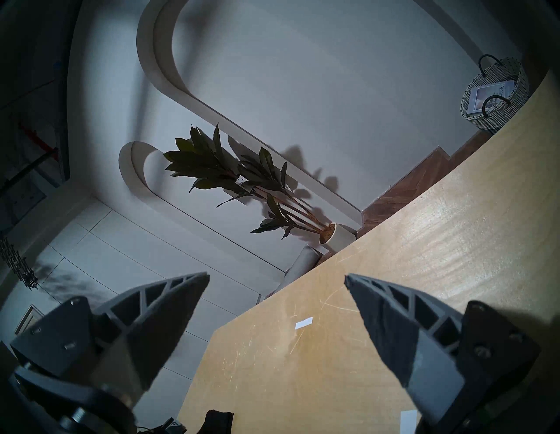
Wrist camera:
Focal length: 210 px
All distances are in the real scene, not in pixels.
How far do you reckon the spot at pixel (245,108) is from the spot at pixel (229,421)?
Looks like 1.71 m.
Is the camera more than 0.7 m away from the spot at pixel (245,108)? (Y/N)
Y.
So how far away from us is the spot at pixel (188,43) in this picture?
1.32 m from the camera.
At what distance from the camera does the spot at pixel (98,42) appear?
1.21 m, roughly.
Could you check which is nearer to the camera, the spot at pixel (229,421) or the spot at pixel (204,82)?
That's the spot at pixel (229,421).
